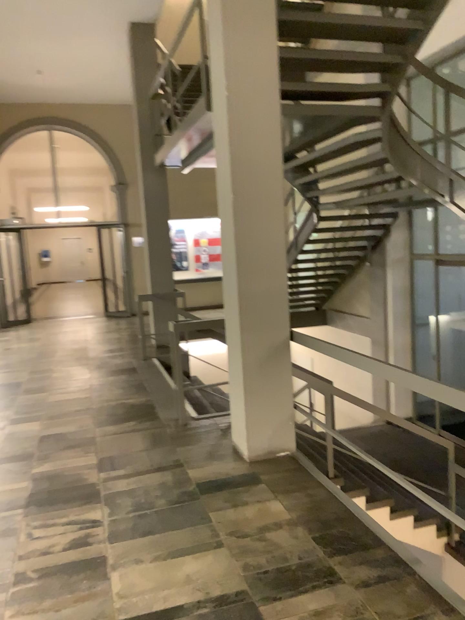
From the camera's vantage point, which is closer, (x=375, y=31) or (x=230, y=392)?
(x=230, y=392)

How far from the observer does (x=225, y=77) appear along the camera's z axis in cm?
337

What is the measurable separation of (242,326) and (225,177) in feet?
3.39

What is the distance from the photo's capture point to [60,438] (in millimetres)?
4289

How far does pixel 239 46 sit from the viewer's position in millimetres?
3363

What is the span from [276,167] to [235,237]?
0.55 metres

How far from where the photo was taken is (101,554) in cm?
262

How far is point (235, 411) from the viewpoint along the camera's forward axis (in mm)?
3705

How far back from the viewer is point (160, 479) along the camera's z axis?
344 centimetres

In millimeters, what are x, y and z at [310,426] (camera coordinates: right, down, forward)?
(551, 864, 3637)

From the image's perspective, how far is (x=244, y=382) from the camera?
3.63 m

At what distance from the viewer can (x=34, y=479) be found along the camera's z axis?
11.7 feet

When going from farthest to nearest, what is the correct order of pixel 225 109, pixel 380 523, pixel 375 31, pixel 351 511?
pixel 375 31 > pixel 225 109 > pixel 351 511 > pixel 380 523

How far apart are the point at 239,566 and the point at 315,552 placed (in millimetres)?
377

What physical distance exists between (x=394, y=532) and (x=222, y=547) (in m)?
0.86

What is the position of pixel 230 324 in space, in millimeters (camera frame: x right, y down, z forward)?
(-10, 150, 3627)

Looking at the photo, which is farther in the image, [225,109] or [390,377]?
[225,109]

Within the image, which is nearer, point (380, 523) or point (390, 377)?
point (390, 377)

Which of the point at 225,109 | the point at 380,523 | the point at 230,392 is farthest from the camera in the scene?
the point at 230,392

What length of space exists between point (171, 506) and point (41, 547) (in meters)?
0.74

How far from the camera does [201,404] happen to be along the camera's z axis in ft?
15.4

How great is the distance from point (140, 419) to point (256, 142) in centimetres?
263

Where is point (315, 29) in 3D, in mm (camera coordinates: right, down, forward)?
(663, -2181, 4121)
